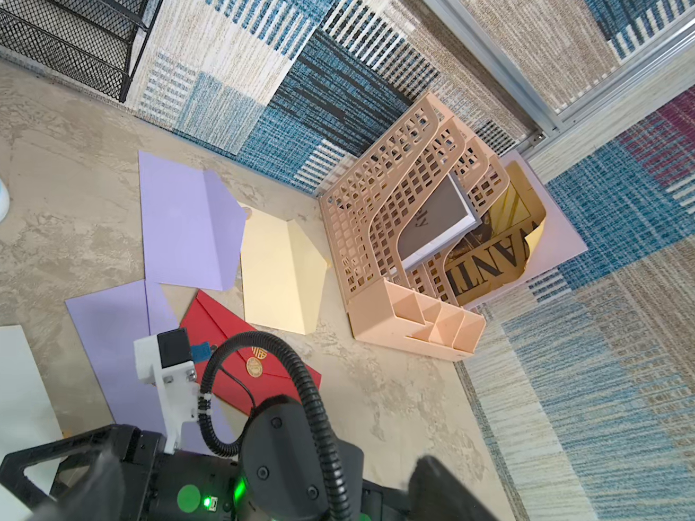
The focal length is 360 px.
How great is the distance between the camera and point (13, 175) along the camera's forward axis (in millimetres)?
336

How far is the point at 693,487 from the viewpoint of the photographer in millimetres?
636

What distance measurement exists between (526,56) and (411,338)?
0.498 meters

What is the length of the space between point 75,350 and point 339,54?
548mm

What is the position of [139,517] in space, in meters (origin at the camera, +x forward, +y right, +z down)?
(0.172, -0.114, 0.133)

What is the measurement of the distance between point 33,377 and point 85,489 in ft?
1.009

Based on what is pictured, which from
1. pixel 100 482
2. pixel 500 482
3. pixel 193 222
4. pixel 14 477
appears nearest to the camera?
pixel 100 482

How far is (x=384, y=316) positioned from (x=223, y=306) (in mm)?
264

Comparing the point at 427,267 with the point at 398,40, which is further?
the point at 427,267

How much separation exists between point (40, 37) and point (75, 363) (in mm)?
410

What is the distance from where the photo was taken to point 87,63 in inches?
17.57

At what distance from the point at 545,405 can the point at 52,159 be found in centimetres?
91.9

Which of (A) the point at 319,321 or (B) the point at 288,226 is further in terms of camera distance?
(B) the point at 288,226

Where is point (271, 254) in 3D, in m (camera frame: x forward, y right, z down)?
(0.586, -0.131, -0.010)

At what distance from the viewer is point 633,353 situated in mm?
710

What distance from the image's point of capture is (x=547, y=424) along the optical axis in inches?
30.12

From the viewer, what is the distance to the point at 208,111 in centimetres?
57.5

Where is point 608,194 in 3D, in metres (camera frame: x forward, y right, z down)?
(0.786, 0.469, -0.112)

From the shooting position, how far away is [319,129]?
0.690 metres

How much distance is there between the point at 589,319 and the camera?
0.760 m

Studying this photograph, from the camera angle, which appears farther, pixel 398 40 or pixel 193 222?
pixel 398 40

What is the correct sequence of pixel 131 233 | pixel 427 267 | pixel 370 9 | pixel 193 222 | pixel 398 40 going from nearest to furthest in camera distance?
pixel 131 233 < pixel 193 222 < pixel 370 9 < pixel 398 40 < pixel 427 267

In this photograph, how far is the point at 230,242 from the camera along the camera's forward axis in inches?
20.02
